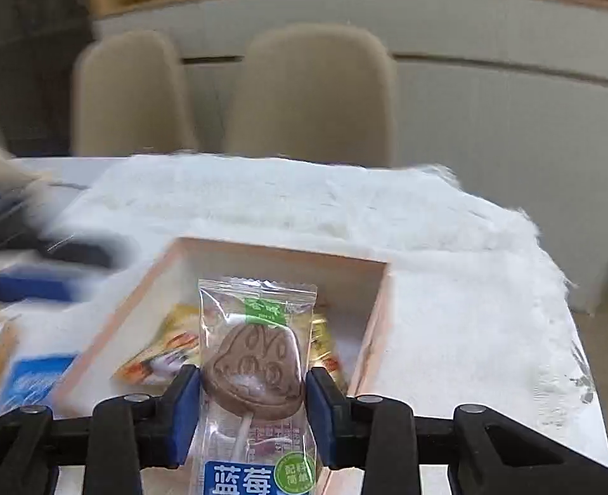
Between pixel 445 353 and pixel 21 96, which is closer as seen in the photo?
pixel 445 353

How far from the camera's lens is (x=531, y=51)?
974mm

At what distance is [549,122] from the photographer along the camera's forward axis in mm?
1058

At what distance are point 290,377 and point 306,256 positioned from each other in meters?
0.252

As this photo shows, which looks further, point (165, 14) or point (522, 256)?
point (165, 14)

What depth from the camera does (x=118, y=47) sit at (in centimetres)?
122.3

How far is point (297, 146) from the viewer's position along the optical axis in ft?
3.358

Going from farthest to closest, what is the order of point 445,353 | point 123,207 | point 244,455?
1. point 123,207
2. point 445,353
3. point 244,455

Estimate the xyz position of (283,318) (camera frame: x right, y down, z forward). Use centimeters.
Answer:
(-0.6, 2.2, 14.7)

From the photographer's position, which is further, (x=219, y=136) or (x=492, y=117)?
(x=219, y=136)

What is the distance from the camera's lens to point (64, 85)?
1490 millimetres

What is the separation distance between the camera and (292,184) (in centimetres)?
59.3

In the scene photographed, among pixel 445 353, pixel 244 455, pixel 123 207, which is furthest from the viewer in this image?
pixel 123 207

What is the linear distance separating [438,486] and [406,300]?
0.605 feet

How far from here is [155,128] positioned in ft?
4.209

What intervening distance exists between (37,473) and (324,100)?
0.971 metres

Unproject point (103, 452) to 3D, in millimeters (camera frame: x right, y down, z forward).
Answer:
(-33, 34, 67)

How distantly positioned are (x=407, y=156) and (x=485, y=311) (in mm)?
926

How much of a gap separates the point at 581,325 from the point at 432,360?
1253 millimetres

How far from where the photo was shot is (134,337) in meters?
0.375

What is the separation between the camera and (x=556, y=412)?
12.00 inches

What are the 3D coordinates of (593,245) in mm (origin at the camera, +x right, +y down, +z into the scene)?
(863, -13, 1206)

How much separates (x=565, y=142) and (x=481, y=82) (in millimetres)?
271
